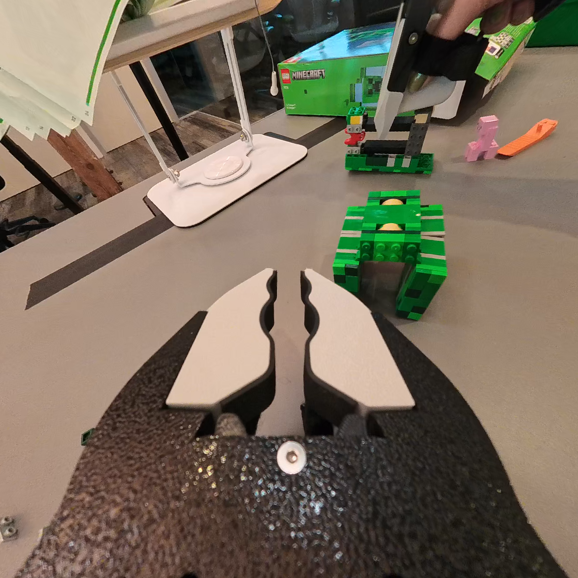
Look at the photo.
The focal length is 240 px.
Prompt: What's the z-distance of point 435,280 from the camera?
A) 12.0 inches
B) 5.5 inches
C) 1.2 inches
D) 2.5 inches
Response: B) 5.5 inches

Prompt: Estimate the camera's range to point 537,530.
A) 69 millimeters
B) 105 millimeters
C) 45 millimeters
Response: B) 105 millimeters

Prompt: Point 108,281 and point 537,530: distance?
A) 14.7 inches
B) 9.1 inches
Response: A) 14.7 inches

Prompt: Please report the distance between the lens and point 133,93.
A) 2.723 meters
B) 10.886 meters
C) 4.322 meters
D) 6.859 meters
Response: A) 2.723 meters

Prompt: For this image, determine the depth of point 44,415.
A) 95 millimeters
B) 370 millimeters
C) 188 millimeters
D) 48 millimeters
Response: C) 188 millimeters

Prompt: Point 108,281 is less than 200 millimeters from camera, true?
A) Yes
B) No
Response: B) No

